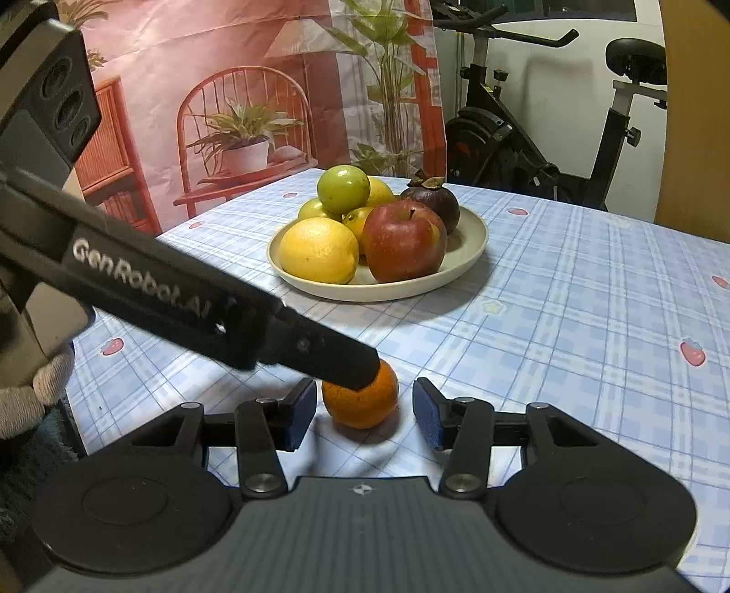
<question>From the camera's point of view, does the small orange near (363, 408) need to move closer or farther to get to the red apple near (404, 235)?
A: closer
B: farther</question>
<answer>B: farther</answer>
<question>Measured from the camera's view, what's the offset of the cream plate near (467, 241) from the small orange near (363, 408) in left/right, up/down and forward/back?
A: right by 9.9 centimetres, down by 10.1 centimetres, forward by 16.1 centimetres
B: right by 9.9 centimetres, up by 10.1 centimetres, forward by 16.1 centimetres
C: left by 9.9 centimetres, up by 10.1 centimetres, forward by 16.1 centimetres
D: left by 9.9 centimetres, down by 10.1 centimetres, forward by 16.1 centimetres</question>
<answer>B: right by 9.9 centimetres, up by 10.1 centimetres, forward by 16.1 centimetres</answer>
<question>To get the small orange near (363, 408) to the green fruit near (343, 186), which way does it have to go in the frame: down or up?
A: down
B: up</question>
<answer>B: up</answer>
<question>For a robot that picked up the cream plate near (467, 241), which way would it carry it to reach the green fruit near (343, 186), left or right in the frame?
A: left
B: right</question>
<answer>A: left</answer>
